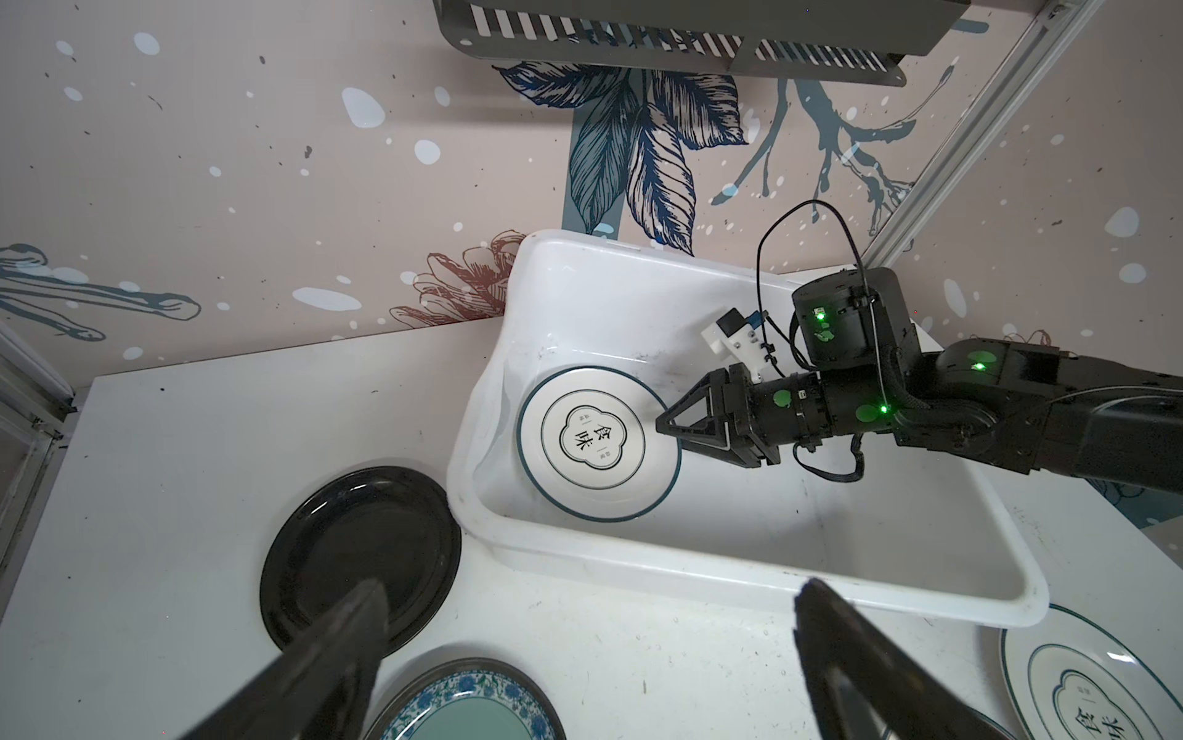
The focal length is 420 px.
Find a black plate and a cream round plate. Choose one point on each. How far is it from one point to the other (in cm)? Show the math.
Black plate: at (376, 525), depth ≈ 37.1 cm
Cream round plate: at (601, 464), depth ≈ 44.4 cm
Offset in the image plane ≈ 20.6 cm
Depth offset = 44.4 − 37.1 = 7.3 cm
Total distance = √(offset in the image plane² + depth offset²) = √(20.6² + 7.3²) = 21.9 cm
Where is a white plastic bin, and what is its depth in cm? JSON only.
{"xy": [909, 538], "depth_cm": 38.3}
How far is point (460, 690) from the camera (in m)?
0.310
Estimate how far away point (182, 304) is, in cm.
41.9
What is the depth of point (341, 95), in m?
0.354
